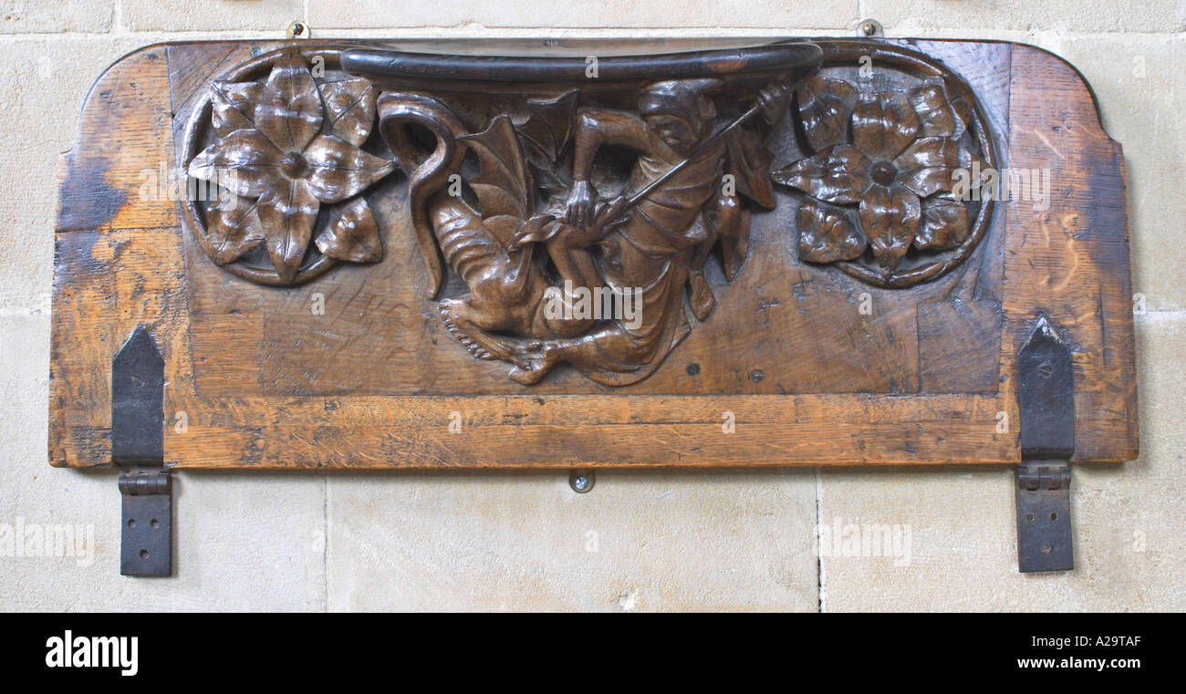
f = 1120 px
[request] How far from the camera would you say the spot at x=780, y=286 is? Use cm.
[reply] 69.9 centimetres
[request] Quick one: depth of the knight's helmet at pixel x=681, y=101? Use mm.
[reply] 620 millimetres
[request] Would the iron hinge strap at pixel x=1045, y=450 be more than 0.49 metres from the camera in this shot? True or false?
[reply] true
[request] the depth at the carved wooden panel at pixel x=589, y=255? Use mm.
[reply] 678 millimetres
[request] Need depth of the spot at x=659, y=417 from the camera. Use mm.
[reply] 694 millimetres
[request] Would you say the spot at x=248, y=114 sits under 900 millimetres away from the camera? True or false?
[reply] true
